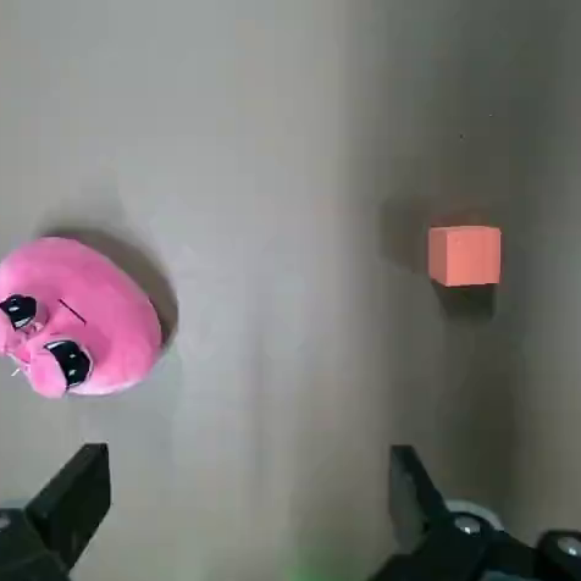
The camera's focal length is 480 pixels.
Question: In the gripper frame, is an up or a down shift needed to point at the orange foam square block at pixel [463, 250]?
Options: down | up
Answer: up

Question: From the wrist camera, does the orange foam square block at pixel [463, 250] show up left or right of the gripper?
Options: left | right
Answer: right

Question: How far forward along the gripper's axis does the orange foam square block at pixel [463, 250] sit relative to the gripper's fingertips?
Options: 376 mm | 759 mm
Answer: 376 mm

